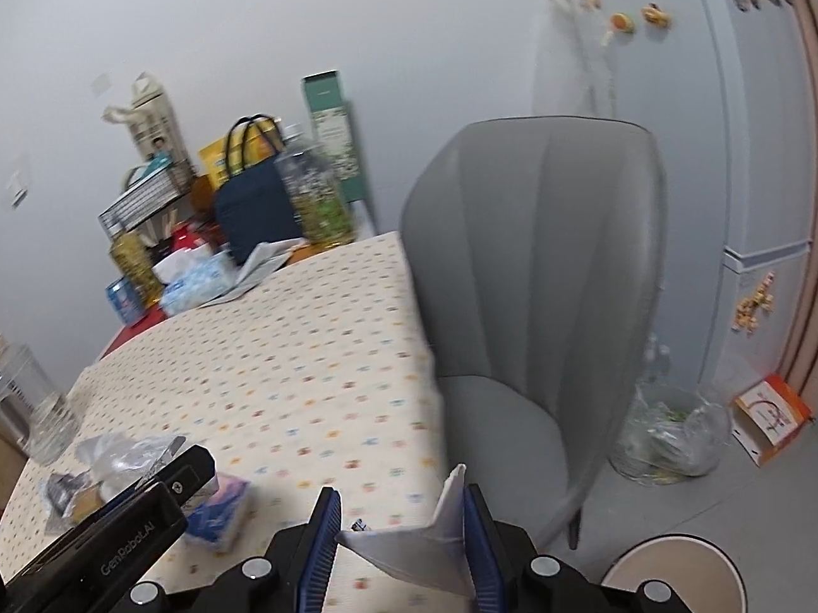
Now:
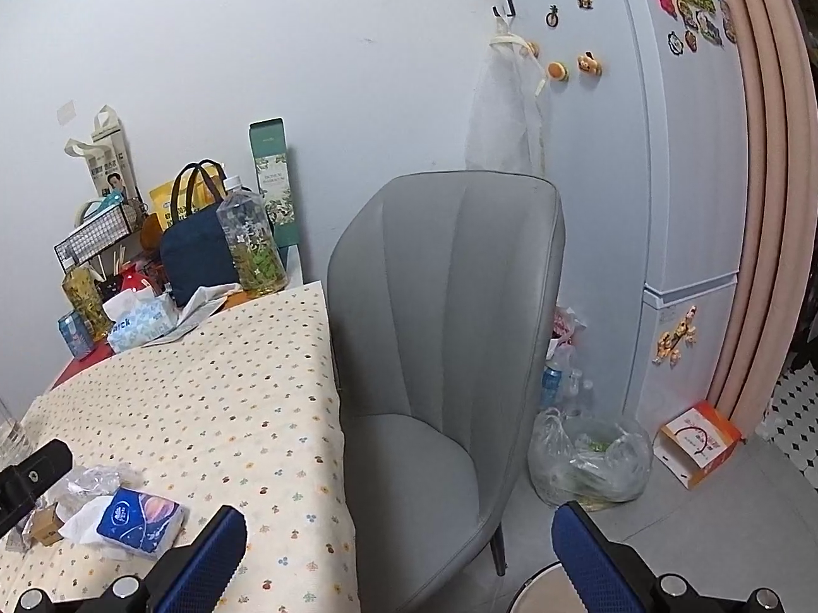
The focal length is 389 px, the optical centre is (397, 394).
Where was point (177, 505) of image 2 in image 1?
[245, 484]
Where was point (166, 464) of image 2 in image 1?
[230, 433]
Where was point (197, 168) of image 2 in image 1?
[250, 123]
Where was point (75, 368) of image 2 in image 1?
[126, 335]
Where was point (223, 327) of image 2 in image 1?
[290, 282]
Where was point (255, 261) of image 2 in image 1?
[321, 213]
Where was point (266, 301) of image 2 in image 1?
[337, 253]
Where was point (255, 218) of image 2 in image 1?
[319, 168]
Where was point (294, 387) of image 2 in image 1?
[380, 342]
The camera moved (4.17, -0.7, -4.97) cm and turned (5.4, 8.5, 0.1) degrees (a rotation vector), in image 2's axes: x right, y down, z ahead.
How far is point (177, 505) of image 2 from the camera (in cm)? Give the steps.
In image 1: (245, 484)
Lens distortion: too large to triangulate
Depth ≈ 28.5 cm
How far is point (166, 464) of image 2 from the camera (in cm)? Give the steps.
In image 1: (230, 433)
Lens distortion: too large to triangulate
Depth ≈ 35.5 cm
